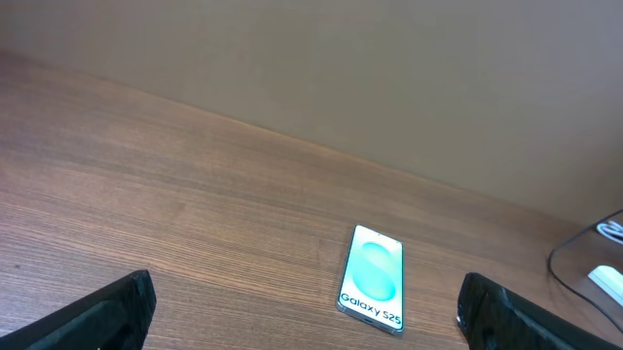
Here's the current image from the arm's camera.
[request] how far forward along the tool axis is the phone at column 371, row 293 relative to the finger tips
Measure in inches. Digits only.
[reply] 6.9
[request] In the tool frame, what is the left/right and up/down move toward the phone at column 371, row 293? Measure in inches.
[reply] 2.5 right; 7.4 down
